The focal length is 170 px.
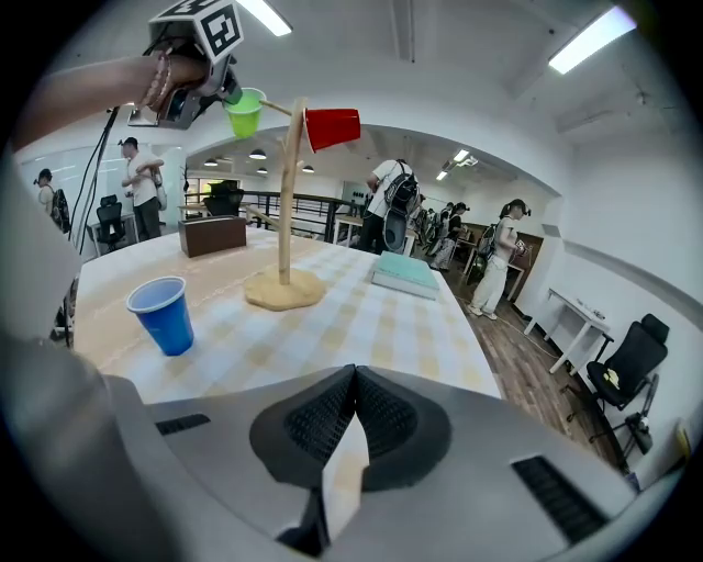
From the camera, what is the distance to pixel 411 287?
397 mm

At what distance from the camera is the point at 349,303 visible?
12.39 inches

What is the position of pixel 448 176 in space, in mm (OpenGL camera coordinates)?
(2781, 3216, -4028)

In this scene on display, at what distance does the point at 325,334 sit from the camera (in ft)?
0.760

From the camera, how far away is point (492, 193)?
3289 mm

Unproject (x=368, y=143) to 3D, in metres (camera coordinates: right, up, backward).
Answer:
(0.378, 3.909, -3.770)

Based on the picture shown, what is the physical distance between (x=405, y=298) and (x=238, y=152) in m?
6.392

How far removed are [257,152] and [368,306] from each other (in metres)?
5.978

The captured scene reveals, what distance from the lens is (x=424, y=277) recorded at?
43.1 cm

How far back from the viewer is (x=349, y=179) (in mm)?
4440

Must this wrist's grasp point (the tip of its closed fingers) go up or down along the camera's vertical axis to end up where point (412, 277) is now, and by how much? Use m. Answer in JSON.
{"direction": "up", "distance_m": 0.072}

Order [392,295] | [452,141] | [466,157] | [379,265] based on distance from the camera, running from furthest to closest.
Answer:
[466,157] > [452,141] > [379,265] > [392,295]

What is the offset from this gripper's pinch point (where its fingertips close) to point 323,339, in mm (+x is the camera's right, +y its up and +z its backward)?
(-36, -23, -115)

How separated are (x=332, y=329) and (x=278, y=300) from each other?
10.6 cm

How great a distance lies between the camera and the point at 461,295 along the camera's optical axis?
8.501ft

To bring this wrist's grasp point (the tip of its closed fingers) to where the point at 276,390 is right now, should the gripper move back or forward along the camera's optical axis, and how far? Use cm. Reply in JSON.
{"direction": "back", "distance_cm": 3.9}

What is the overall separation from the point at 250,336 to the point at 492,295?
8.820ft

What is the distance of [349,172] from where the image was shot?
4.354 metres

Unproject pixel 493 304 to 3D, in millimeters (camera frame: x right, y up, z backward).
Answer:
(1968, -285, -1946)

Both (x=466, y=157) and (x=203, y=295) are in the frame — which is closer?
(x=203, y=295)

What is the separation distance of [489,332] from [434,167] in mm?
4690

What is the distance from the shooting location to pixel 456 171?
390.1cm

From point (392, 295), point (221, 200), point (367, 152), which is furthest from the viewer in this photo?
point (367, 152)

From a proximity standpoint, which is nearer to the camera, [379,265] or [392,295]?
[392,295]

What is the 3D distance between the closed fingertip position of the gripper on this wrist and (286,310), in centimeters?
18.8

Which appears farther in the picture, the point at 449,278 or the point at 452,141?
the point at 449,278

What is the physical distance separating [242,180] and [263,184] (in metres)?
0.789
